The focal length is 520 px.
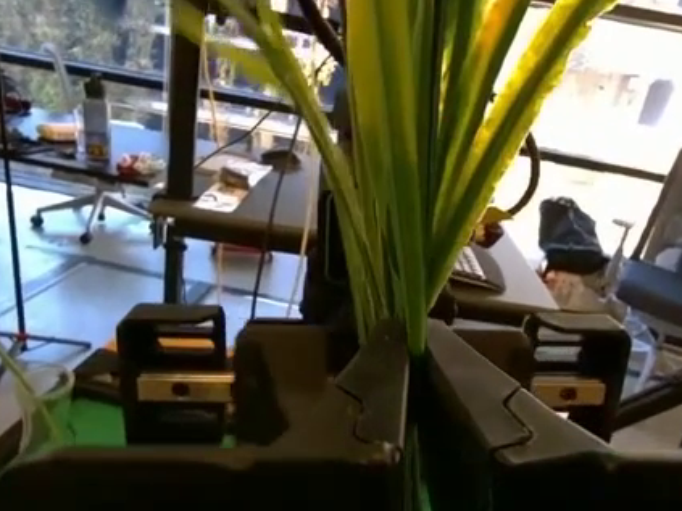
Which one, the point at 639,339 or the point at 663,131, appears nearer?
the point at 639,339

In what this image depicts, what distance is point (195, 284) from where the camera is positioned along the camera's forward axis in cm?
268.1

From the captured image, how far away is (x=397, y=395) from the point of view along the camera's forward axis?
0.071 metres

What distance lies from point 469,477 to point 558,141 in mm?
3368

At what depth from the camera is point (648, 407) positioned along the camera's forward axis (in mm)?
531

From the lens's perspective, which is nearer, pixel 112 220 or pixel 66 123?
pixel 66 123

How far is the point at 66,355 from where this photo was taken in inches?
82.56

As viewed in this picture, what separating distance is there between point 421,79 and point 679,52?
3.534 metres

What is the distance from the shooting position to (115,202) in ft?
10.962

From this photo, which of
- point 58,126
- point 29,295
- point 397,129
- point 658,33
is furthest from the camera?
point 658,33

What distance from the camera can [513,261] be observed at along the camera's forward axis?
113.2 cm

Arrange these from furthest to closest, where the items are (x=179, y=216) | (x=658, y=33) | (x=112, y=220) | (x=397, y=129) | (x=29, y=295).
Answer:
(x=112, y=220)
(x=658, y=33)
(x=29, y=295)
(x=179, y=216)
(x=397, y=129)

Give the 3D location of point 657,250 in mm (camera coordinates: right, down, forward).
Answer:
(1631, -24, 2609)

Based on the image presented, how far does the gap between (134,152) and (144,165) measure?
0.220 metres

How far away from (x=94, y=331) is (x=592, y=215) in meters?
2.813

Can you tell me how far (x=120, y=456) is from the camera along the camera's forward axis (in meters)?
0.037

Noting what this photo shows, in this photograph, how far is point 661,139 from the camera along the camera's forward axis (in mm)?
3006

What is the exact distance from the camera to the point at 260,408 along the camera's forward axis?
16.5cm

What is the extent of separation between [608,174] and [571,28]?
11.174 feet

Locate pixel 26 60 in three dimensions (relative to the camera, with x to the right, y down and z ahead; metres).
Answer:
(-1.955, -1.215, 3.310)

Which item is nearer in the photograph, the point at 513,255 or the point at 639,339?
the point at 513,255

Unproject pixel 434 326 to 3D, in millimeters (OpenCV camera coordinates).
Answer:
(18, 13, 98)

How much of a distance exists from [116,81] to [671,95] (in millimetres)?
3338
